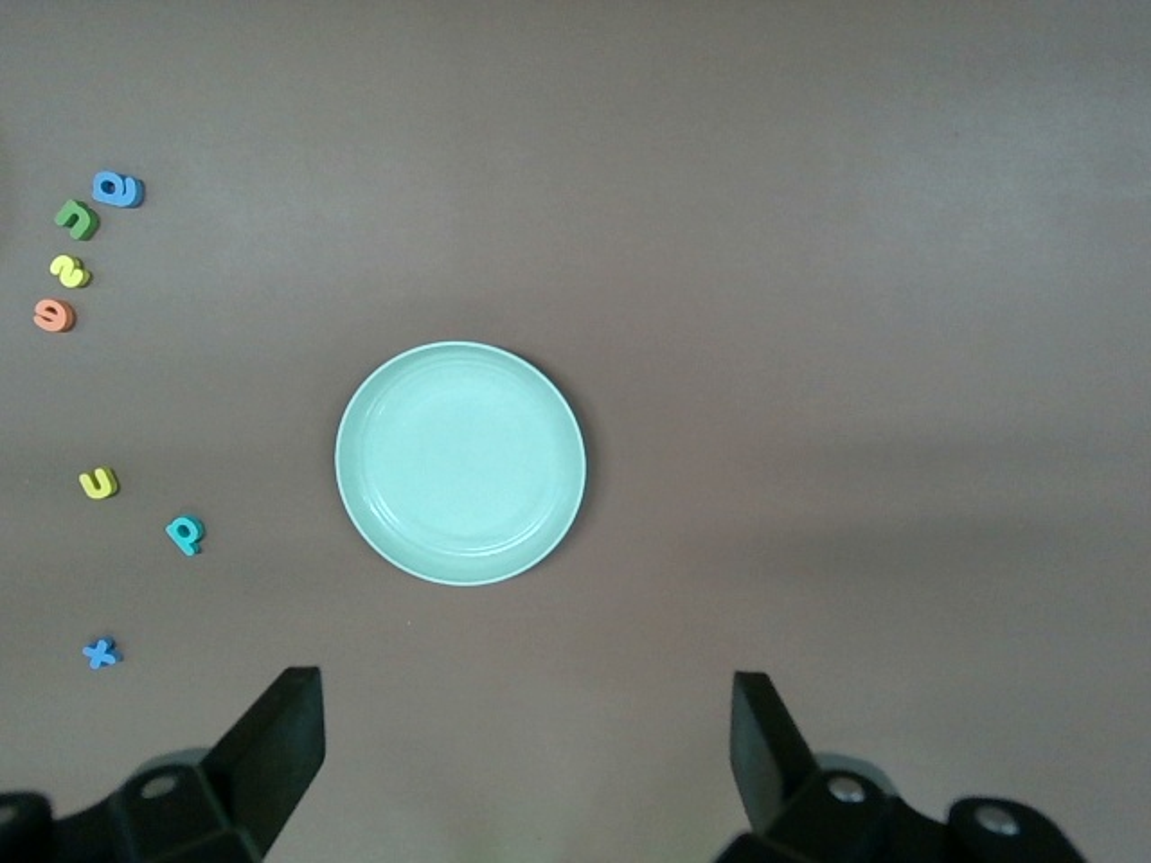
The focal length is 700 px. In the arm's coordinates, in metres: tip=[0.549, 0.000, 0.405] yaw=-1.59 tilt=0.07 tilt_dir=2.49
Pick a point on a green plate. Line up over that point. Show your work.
Green plate: at (459, 462)
Going straight down, the gripper lands at: (581, 423)
Gap right in the image ≈ -0.098 m
Gap up in the image ≈ -0.031 m
Image right, in the arm's axes = (cos(yaw), sin(yaw)) = (cos(-1.59), sin(-1.59)) = (-0.019, -1.000)
Image up, in the arm's axes = (-sin(yaw), cos(yaw)) = (1.000, -0.019)
Move = gap right · image right + gap up · image up = -0.098 · (-0.019, -1.000) + (-0.031) · (1.000, -0.019) = (-0.029, 0.099) m
Goal = tip + move = (0.549, 0.000) + (-0.029, 0.099) = (0.520, 0.099) m
Distance to move = √((-0.029)² + 0.099²) = 0.103 m
Lined up before moving (within 0.02 m)? 0.103 ≥ 0.02, so no
